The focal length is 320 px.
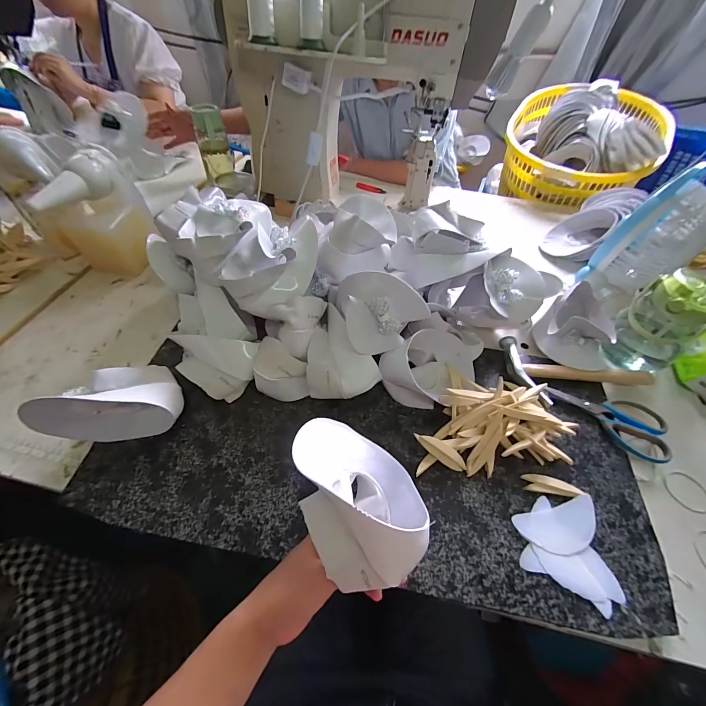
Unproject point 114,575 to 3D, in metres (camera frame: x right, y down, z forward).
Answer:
(-0.416, 0.389, 0.560)

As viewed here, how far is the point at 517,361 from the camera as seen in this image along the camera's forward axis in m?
0.541

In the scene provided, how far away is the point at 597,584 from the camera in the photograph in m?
0.369

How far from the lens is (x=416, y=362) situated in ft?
1.712

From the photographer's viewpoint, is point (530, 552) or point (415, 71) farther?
point (415, 71)

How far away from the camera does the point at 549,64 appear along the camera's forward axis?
150.3 cm

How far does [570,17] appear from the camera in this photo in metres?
1.467

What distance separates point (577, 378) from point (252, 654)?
0.569 metres

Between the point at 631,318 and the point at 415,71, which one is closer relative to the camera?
the point at 631,318

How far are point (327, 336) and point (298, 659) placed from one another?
0.466m

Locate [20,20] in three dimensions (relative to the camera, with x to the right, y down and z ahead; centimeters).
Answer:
(-86.2, -86.3, 83.2)

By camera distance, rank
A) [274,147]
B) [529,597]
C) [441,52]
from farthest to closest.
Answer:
[274,147] → [441,52] → [529,597]

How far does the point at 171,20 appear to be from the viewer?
1.761 meters

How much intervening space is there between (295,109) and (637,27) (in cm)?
171.4

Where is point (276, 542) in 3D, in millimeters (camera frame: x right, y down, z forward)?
(-91, 226, 383)

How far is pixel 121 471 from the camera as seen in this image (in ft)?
1.385

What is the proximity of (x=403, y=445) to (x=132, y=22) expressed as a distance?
146.8 cm

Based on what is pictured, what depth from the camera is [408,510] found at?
319 mm

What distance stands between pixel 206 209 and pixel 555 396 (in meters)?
0.626

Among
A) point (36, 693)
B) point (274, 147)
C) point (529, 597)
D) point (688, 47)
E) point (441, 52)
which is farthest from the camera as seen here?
point (688, 47)

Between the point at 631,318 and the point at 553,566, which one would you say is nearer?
the point at 553,566

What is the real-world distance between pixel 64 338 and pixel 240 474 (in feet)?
1.387

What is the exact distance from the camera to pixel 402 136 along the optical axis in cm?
103.8
